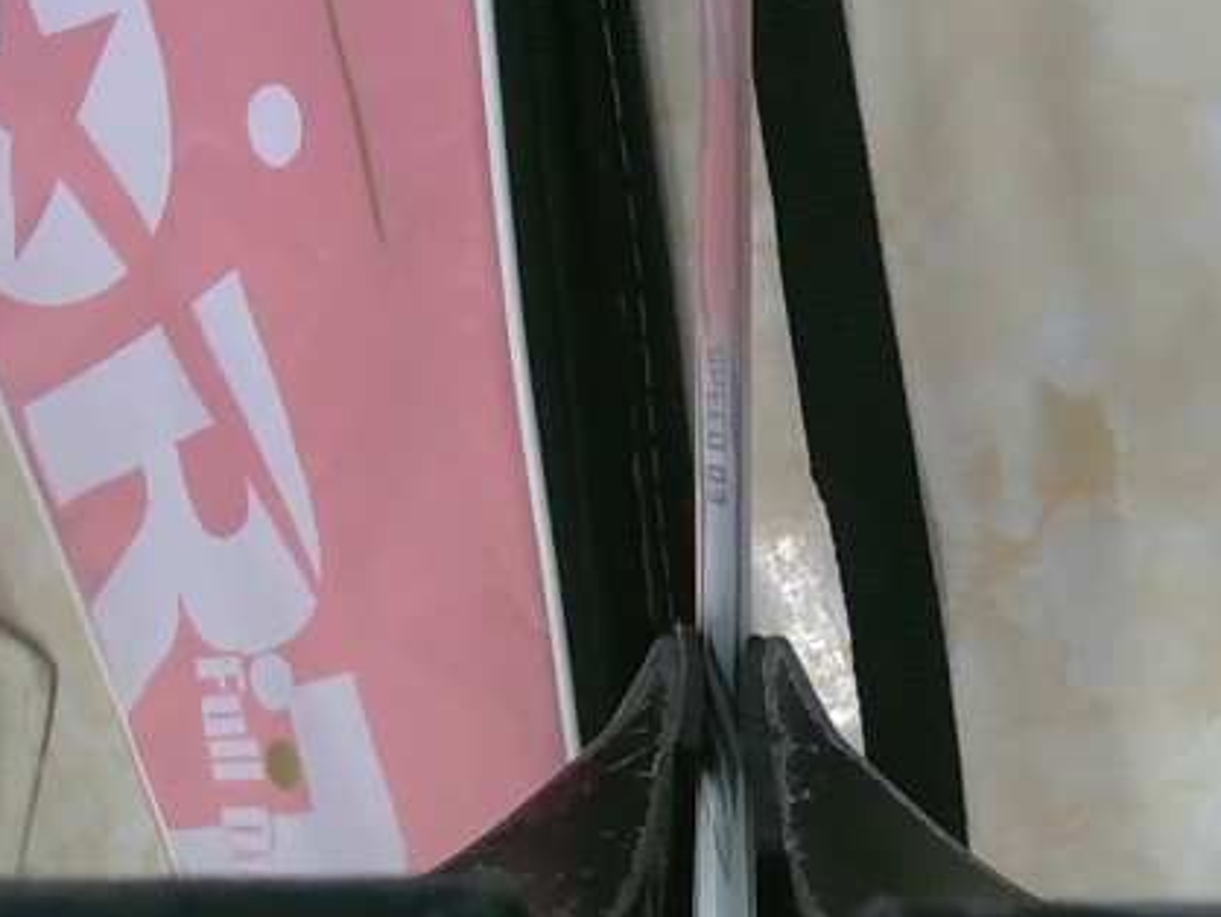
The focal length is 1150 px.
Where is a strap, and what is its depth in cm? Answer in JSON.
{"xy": [857, 419], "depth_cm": 20.2}
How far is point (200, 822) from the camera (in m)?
0.28
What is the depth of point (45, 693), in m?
0.34
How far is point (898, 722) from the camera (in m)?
0.21
